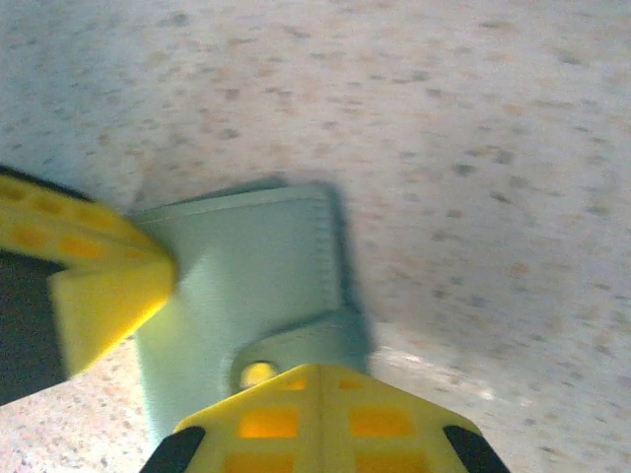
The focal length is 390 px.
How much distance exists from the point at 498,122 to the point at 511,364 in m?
0.065

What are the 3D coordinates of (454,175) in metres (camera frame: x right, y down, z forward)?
(0.036, -0.017, 0.101)

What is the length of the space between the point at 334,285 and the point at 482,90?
64 mm

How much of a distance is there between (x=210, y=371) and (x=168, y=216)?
53 millimetres

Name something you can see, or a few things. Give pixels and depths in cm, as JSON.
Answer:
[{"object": "strap", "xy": [297, 345], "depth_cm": 11.1}]

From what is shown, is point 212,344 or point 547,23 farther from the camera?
point 212,344

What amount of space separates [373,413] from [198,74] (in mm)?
109

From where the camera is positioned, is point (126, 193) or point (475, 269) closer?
point (475, 269)

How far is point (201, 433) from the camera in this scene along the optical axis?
0.202 ft

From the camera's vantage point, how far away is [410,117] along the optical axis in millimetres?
102

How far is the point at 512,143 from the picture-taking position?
95 mm

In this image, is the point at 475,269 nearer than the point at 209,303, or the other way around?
the point at 475,269

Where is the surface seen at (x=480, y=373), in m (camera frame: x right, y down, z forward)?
(0.047, 0.038, 0.109)

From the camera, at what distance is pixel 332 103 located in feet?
0.356

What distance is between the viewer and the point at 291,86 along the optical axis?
0.111m

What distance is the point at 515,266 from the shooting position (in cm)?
10.0

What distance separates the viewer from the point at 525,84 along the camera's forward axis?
91 mm

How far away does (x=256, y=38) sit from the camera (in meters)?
0.112
